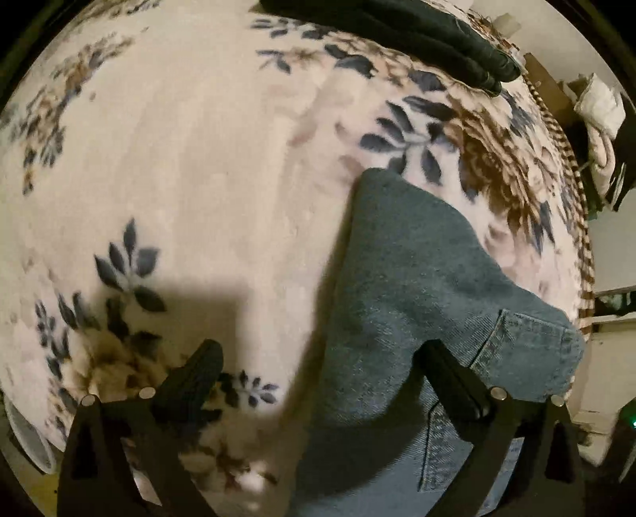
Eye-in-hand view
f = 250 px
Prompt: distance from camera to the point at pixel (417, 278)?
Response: 10.6 cm

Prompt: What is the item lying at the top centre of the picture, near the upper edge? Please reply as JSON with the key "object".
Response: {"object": "dark folded garment"}

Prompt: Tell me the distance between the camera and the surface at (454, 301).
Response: 10.9 cm

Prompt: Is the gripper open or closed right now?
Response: It is open.

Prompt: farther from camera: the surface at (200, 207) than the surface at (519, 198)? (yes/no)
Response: no

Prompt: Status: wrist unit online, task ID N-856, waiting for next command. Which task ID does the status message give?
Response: The task ID is N-856.

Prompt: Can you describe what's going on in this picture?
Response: A wide-angle view looks down on a cream, floral-patterned blanket with folded clothing lying on it. A piece of blue denim with a pocket is near the bottom right, and a dark folded garment lies at the top. Two black gripper fingers reach in from the bottom edge.

